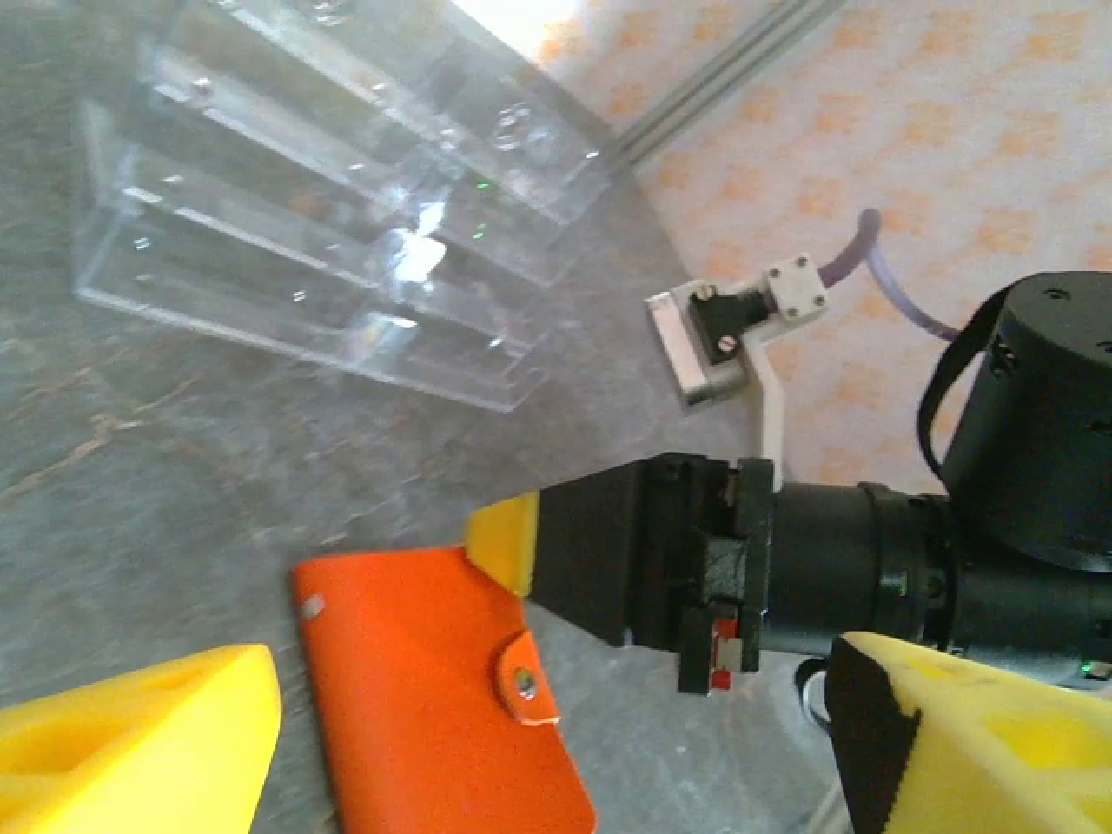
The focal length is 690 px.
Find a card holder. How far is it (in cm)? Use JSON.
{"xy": [426, 713], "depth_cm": 20.0}
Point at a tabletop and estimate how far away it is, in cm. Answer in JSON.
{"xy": [157, 469], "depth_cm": 19.5}
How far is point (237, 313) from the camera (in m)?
0.243
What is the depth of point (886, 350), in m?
0.718
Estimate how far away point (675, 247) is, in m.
0.805
